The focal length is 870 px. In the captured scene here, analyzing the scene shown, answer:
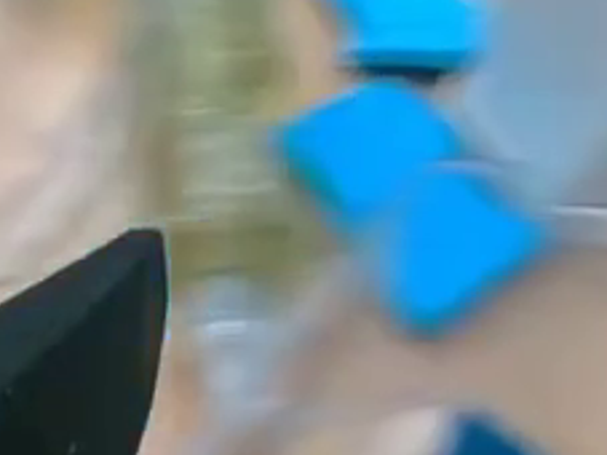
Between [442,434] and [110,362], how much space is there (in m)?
0.228

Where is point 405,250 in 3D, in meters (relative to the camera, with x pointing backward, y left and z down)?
(-0.325, -0.038, 0.008)

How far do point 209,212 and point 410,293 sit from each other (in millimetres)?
80

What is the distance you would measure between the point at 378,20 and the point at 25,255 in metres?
0.186

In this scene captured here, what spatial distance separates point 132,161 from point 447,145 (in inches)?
5.18

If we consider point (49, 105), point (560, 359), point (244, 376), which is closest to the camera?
point (244, 376)

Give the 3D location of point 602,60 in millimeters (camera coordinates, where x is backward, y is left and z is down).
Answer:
(-279, -99, -55)

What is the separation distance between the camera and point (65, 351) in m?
0.079

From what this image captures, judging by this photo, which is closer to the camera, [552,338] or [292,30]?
[552,338]

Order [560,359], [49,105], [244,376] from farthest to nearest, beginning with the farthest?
1. [49,105]
2. [560,359]
3. [244,376]

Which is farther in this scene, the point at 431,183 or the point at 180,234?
the point at 431,183

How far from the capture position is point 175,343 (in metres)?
0.317

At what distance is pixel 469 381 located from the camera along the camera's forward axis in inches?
12.33

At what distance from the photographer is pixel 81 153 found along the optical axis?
0.368 meters

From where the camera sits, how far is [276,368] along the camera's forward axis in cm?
31.3

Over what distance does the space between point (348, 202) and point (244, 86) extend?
0.197 feet

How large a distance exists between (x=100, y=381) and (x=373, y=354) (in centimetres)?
23.7

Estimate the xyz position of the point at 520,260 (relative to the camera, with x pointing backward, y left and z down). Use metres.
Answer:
(-0.327, -0.081, 0.012)

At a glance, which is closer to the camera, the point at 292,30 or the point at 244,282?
the point at 244,282

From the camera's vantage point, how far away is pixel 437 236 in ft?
1.080

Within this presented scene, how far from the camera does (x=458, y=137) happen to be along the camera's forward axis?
1.184 feet

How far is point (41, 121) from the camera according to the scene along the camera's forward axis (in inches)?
14.91

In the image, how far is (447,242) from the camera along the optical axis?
32.7cm
